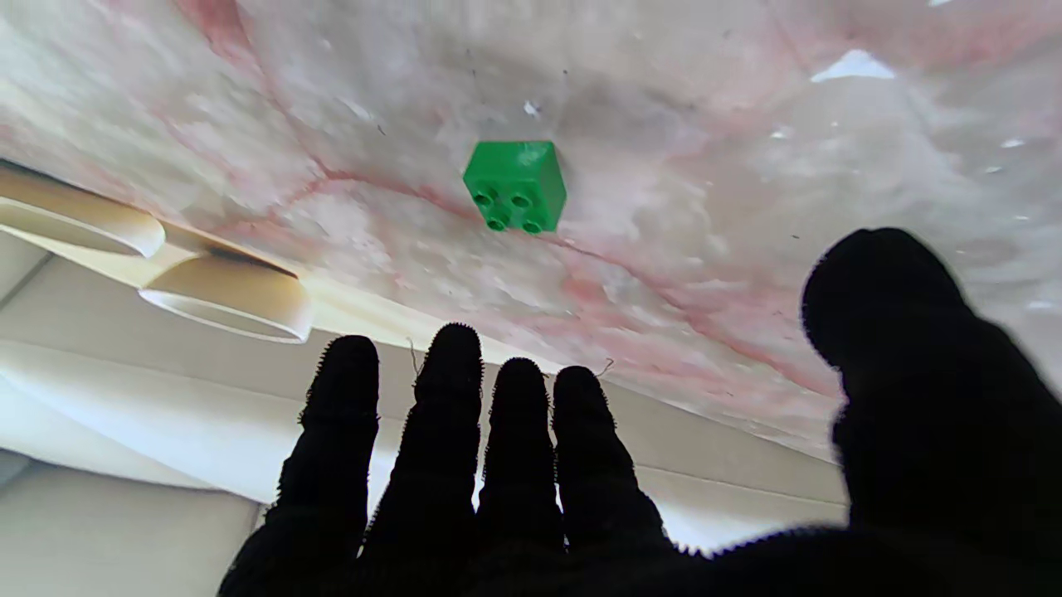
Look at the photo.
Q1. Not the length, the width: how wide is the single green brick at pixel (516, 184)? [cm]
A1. 4.0 cm or so.

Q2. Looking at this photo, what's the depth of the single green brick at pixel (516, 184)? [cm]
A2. The depth is 17.0 cm.

